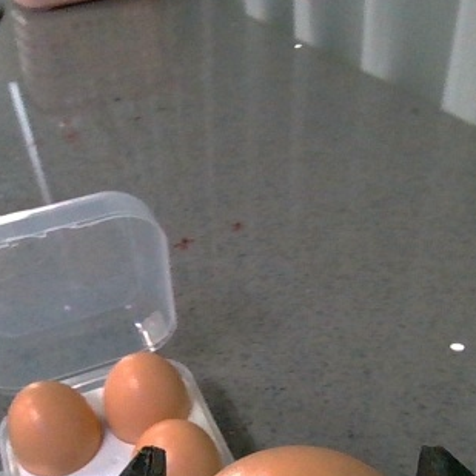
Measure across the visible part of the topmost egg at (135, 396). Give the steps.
Actual size ≈ 3.9 cm
Opposite edges: (105, 412), (179, 375)
Apparent size = √((179 − 105)² + (412 − 375)²) = 83 px
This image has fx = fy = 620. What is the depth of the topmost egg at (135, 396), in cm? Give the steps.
Depth = focal length × actual size / apparent size = 620 × 3.9 / 83 = 29.1 cm
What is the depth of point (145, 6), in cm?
98.2
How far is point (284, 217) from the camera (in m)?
0.489
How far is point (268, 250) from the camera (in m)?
0.457
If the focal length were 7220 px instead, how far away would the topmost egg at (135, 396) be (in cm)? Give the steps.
Depth = focal length × actual size / apparent size = 7220 × 3.9 / 83 = 339.3 cm
